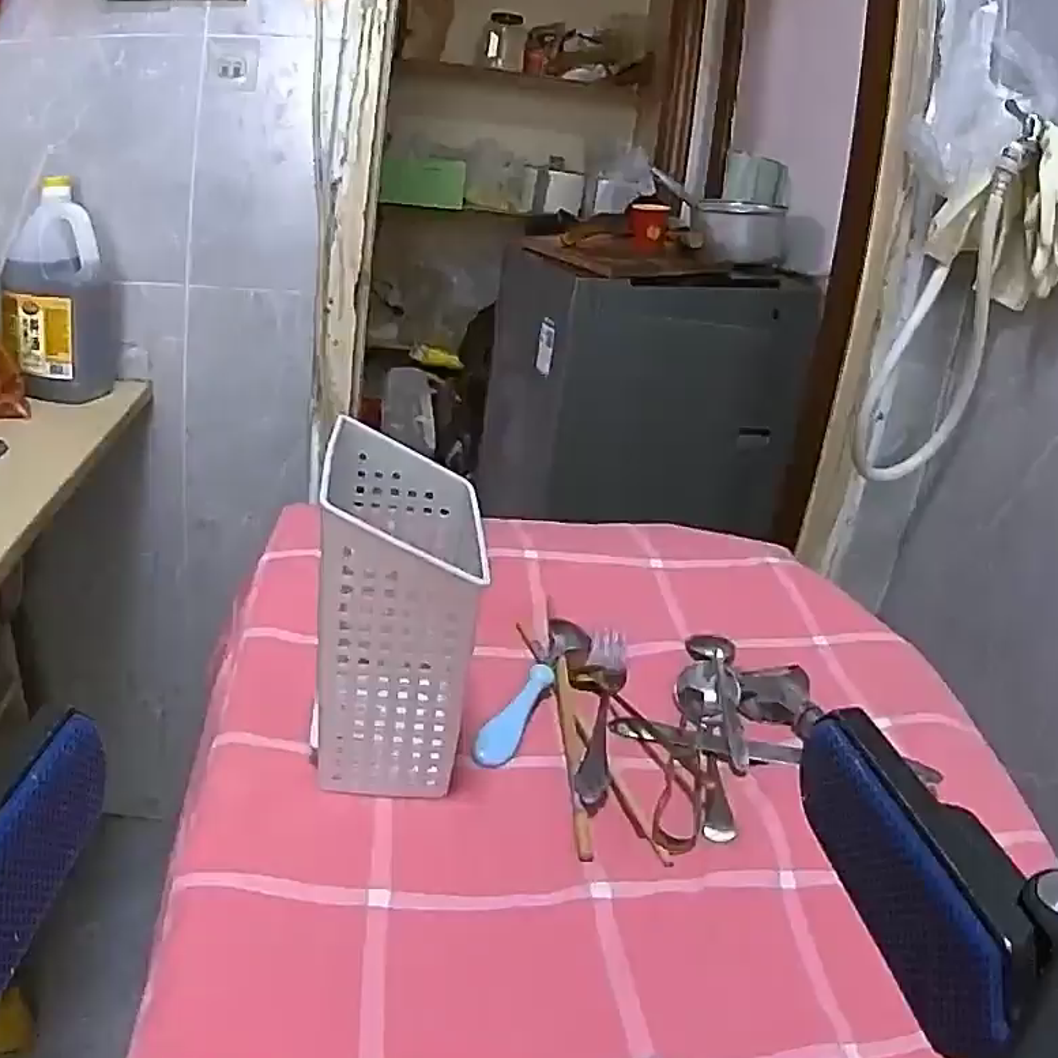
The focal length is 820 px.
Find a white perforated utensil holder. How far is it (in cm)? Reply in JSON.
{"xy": [395, 632], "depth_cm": 39.5}
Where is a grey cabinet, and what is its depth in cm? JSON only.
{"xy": [643, 384], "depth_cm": 173.6}
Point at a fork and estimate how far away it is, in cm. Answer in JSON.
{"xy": [607, 663], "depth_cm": 55.9}
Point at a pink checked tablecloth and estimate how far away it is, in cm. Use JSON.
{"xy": [469, 956], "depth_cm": 31.8}
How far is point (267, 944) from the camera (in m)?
0.31
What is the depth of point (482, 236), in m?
2.60
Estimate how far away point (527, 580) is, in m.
0.66
